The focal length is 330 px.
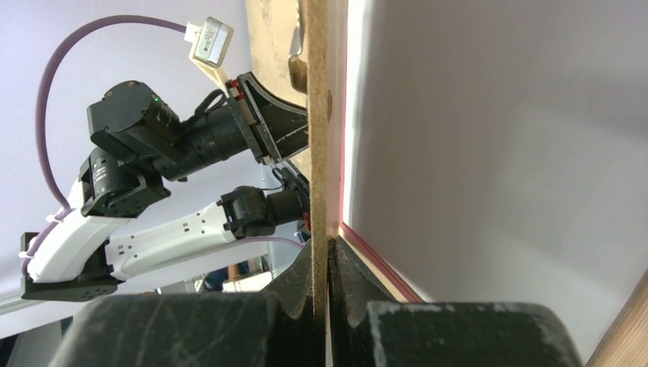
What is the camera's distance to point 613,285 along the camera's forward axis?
0.186 m

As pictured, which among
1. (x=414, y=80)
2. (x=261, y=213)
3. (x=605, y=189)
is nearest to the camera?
(x=605, y=189)

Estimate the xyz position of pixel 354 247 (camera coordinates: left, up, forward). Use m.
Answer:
(-0.034, -0.082, 0.463)

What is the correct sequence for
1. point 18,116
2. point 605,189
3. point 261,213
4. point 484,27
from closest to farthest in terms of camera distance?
point 605,189, point 484,27, point 261,213, point 18,116

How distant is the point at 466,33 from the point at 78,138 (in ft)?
2.533

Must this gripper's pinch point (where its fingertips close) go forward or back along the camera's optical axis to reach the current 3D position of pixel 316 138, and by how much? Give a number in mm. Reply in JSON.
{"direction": "back", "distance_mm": 77}

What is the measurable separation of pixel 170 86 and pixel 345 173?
49.4cm

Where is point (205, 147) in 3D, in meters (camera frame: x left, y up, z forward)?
(0.137, 0.045, 0.362)

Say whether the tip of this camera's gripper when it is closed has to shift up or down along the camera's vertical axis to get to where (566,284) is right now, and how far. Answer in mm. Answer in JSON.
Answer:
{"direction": "down", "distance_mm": 36}

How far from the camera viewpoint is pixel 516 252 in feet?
0.784

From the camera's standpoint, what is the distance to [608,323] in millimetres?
193

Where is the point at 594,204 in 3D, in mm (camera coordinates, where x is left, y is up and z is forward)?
(-150, -9, 185)

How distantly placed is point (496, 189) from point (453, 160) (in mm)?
45

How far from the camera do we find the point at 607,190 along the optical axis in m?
0.178

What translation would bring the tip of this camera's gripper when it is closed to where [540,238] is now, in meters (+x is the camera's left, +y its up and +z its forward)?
(-0.142, -0.008, 0.071)

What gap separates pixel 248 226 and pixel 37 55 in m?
0.508

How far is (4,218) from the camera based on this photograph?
0.704 m

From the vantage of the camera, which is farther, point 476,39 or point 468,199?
point 468,199

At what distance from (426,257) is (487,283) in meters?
0.072

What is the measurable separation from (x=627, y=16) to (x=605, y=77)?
0.090 feet

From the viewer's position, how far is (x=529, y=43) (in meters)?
0.197

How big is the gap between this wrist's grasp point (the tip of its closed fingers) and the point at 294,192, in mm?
489

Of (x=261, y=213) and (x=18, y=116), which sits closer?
(x=261, y=213)

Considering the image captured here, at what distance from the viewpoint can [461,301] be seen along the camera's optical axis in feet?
0.961

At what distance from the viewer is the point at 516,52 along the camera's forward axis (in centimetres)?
20.5

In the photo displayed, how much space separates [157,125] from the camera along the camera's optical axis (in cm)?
31.4

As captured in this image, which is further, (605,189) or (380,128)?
(380,128)
